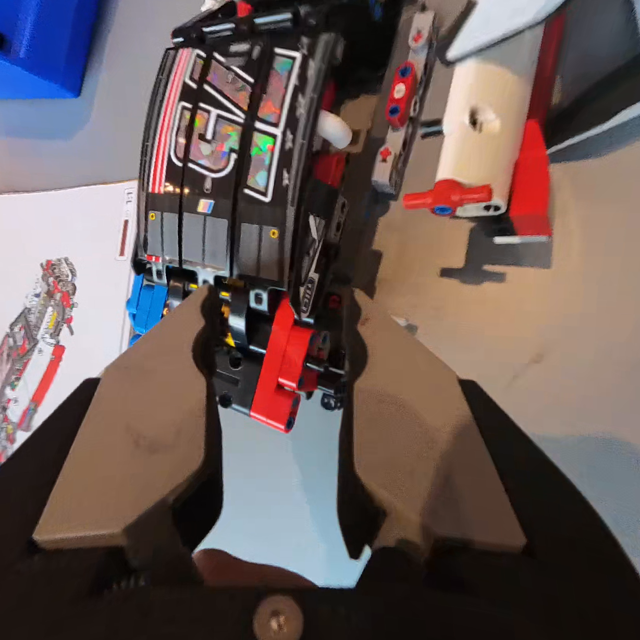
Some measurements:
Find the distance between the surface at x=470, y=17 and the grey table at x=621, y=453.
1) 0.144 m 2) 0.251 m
1)
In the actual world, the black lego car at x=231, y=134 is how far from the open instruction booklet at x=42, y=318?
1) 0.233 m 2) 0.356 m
1)
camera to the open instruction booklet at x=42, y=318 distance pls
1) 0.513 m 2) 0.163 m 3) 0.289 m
3)
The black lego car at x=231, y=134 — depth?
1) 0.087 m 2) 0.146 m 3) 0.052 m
2)
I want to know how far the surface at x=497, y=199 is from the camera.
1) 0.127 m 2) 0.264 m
1)
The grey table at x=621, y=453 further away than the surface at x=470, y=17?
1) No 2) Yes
2)
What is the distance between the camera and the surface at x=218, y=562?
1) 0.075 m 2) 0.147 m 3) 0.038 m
2)
